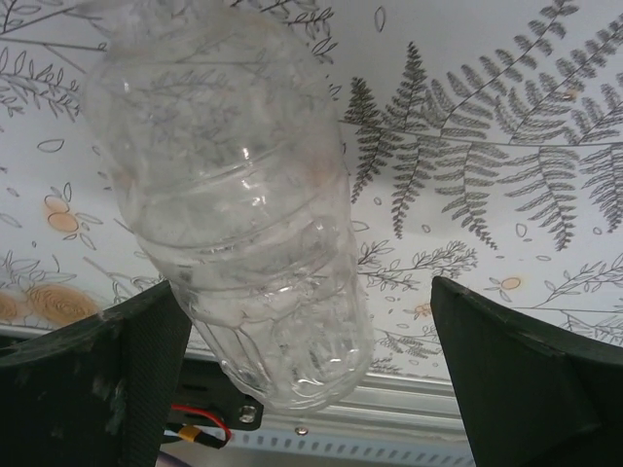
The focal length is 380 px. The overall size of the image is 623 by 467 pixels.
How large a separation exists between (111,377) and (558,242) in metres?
0.176

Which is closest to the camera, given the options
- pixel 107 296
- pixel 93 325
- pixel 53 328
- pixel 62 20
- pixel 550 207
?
pixel 93 325

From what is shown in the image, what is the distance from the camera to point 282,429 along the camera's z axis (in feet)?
0.952

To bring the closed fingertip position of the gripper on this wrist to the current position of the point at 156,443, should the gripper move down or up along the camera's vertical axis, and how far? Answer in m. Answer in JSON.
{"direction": "down", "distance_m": 0.044}

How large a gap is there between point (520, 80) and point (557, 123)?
0.074ft

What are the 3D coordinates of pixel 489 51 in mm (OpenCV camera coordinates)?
(56, -57, 117)

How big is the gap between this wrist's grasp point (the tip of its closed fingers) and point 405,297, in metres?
0.064

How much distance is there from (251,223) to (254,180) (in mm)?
12

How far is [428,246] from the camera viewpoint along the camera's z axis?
16.9cm

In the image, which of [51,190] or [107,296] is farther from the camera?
[107,296]

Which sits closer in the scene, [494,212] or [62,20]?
[62,20]

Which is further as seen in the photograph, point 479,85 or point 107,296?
point 107,296

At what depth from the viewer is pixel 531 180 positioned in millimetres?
146

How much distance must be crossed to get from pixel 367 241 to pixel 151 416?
0.345 ft

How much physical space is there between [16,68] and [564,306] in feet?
0.832

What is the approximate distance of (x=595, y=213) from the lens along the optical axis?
15.4 cm

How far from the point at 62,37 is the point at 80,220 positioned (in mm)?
77

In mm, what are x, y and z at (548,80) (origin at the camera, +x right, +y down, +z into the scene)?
(78, -50, 122)

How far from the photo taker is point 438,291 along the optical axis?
13.5cm

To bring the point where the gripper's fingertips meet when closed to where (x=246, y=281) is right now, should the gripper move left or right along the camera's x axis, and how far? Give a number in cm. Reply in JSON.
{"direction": "left", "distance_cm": 1.9}

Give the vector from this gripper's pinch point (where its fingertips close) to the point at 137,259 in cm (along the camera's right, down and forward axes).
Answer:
(-8.2, -0.7, 3.2)

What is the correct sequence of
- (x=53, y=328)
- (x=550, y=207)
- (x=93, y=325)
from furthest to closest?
(x=53, y=328) > (x=550, y=207) > (x=93, y=325)

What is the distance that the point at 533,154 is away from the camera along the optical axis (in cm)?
13.9

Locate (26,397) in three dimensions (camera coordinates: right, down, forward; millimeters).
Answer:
(-48, 28, 65)

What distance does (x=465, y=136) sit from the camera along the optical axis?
0.136m

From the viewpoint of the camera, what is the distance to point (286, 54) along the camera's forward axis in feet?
0.391

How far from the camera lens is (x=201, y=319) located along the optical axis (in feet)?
0.397
